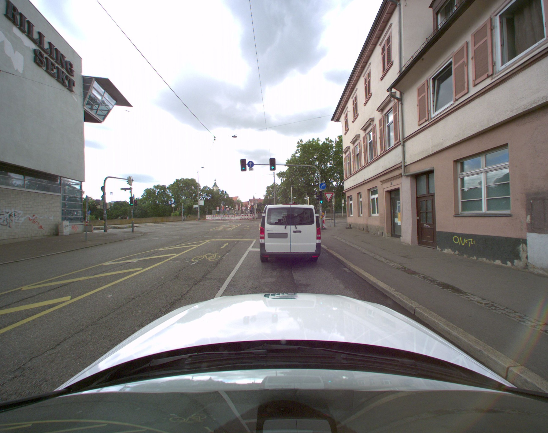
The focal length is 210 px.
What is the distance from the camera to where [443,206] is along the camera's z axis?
7275 millimetres

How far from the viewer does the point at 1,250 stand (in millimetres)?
10438

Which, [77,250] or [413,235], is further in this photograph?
[77,250]

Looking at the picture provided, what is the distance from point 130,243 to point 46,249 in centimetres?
372

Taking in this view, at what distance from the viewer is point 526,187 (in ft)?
15.9

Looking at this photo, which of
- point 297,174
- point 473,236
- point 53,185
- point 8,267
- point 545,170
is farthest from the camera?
point 297,174

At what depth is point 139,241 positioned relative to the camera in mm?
12420

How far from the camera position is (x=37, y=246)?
37.4ft

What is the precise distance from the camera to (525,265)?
485 cm

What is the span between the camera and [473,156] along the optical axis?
629 centimetres

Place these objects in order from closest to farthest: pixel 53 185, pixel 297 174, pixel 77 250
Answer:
pixel 77 250
pixel 53 185
pixel 297 174

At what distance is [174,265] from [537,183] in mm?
9460

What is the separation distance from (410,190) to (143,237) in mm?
16982

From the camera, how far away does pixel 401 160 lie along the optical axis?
9.59m

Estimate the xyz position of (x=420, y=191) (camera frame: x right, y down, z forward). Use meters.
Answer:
(6.12, -1.00, 8.80)

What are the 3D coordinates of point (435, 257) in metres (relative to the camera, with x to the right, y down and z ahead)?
(5.01, 1.33, 6.50)

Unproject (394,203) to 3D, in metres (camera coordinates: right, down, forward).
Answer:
(6.46, -0.64, 11.34)

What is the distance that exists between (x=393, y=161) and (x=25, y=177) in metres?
23.4

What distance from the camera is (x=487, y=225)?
227 inches

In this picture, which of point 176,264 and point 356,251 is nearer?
point 176,264

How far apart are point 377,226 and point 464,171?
20.6ft

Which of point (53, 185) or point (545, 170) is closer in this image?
point (545, 170)

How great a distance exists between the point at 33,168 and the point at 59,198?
420cm
